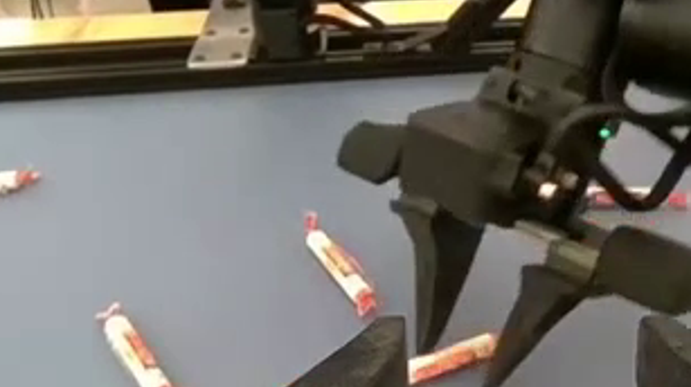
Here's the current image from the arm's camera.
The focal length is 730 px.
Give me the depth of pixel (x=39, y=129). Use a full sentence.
Pixel (x=39, y=129) is at a depth of 62.4 cm.
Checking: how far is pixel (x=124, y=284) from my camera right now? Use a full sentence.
Along the camera's viewing axis, pixel (x=124, y=284) is 45.6 cm out.
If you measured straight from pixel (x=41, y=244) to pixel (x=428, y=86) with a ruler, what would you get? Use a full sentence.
Pixel (x=428, y=86) lies at a distance from pixel (x=41, y=244) of about 31.8 cm.
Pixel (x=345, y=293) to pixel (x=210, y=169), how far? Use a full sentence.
The actual distance between pixel (x=345, y=293) and pixel (x=210, y=169) is close to 17.3 cm.
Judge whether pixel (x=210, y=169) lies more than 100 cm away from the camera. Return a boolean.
false
